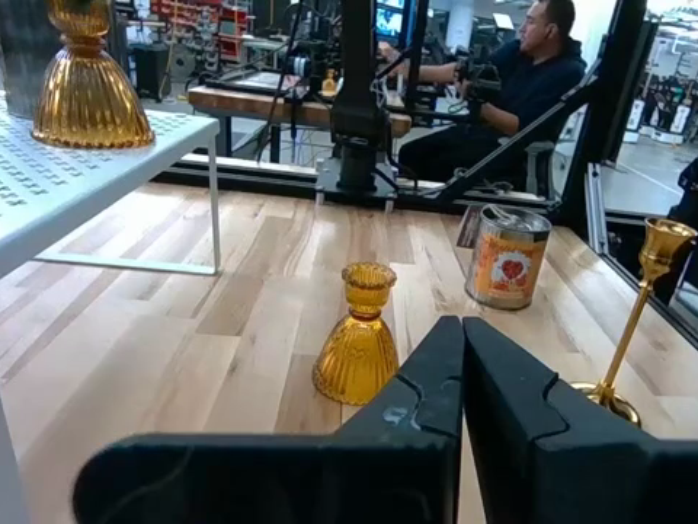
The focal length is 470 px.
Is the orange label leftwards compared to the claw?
No.
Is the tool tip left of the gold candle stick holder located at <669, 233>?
Yes.
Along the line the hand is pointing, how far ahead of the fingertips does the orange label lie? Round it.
36 centimetres.
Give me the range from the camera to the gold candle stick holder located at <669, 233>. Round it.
30 centimetres.
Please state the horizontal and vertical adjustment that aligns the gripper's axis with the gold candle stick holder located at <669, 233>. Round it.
15 centimetres to the right, 3 centimetres down.
